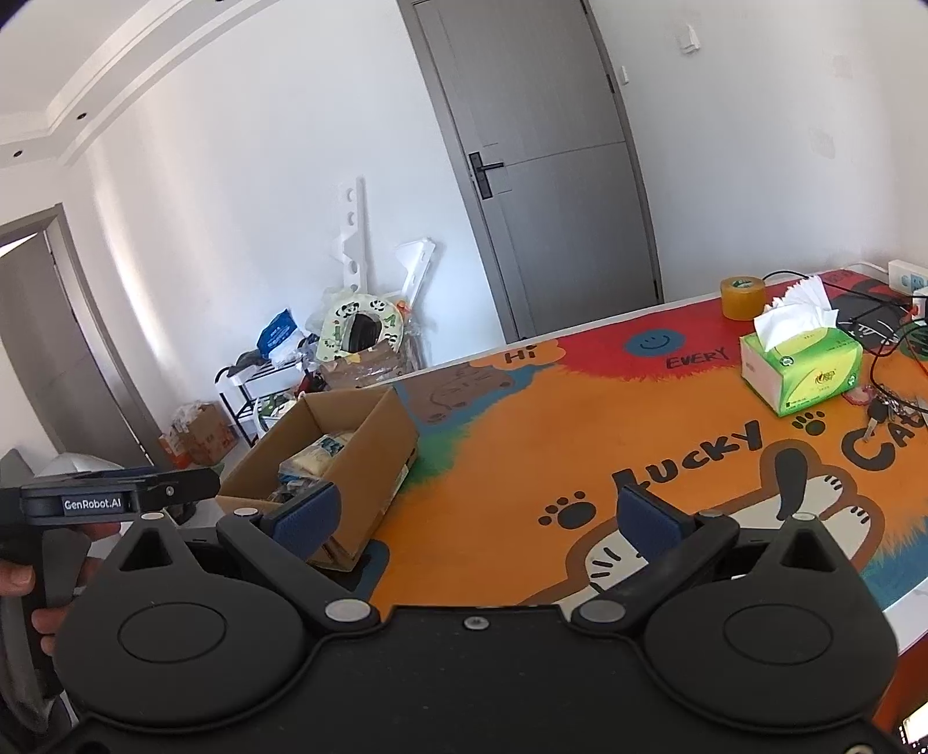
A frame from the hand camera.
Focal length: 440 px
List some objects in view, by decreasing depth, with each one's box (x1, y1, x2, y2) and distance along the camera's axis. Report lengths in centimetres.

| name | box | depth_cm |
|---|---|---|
| clear plastic bag | [171, 401, 209, 433] | 232.8 |
| cardboard box | [174, 404, 238, 466] | 232.3 |
| black metal rack | [214, 364, 294, 447] | 230.0 |
| blue plastic package | [256, 309, 298, 359] | 214.4 |
| clear plastic bag | [399, 306, 426, 374] | 210.7 |
| clear plastic bag | [299, 332, 319, 374] | 197.2 |
| cardboard box | [319, 340, 411, 390] | 195.0 |
| clear plastic bag | [305, 288, 355, 335] | 185.0 |
| gray door | [415, 0, 658, 338] | 166.4 |
| yellow tape roll | [720, 276, 767, 321] | 57.6 |
| clear plastic bag | [278, 431, 354, 484] | 45.4 |
| cardboard box | [217, 386, 418, 571] | 43.0 |
| cardboard box | [740, 328, 862, 416] | 35.6 |

